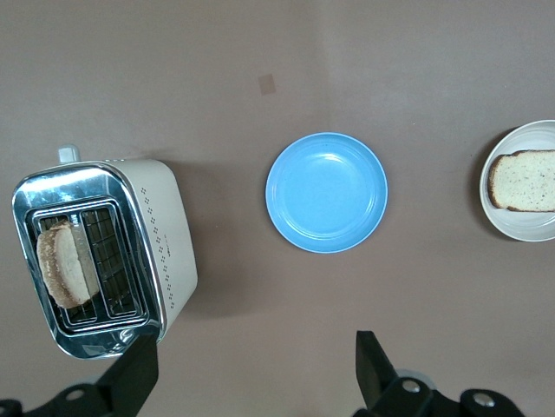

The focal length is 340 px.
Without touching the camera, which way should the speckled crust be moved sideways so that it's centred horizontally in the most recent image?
right
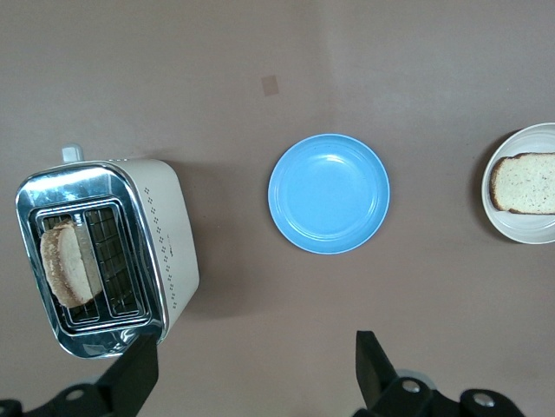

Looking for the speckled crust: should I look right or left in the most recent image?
right
